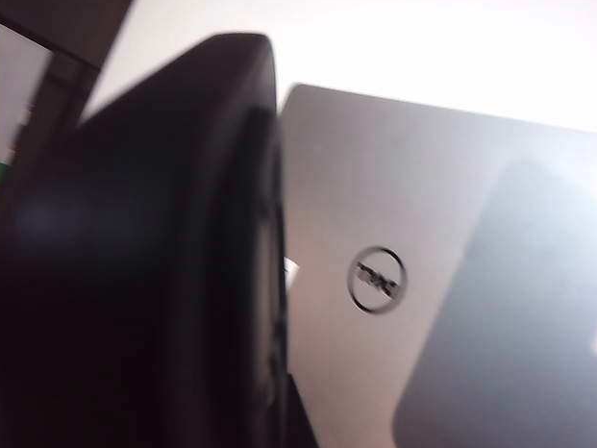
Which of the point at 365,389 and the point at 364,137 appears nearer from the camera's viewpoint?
the point at 365,389

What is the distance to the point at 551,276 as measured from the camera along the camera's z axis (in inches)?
8.10

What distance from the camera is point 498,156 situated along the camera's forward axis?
0.784ft

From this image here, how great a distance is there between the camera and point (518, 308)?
21.1 cm

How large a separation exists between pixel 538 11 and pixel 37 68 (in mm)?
2728

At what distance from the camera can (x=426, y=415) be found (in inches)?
8.90

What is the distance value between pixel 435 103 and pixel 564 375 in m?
0.186

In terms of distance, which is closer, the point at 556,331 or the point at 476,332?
the point at 556,331

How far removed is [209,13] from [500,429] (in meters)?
0.565

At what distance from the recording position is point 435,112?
274 millimetres

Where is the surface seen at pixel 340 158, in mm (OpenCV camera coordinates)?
(31, -48, 317)

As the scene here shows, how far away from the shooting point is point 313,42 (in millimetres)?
410

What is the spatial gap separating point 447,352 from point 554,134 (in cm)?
12.5

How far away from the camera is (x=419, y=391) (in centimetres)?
23.2

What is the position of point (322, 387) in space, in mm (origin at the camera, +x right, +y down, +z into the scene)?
(15, 102, 273)

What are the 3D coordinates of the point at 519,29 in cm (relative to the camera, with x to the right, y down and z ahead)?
(13.9, -12.2, 27.4)

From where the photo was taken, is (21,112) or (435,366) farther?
(21,112)

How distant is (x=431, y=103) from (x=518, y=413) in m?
0.199

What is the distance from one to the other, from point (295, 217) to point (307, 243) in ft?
0.086

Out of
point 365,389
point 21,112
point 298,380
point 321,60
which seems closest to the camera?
point 365,389

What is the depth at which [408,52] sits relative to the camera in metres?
0.330

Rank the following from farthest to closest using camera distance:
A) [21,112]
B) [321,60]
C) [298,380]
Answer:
1. [21,112]
2. [321,60]
3. [298,380]

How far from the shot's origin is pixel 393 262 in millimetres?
264
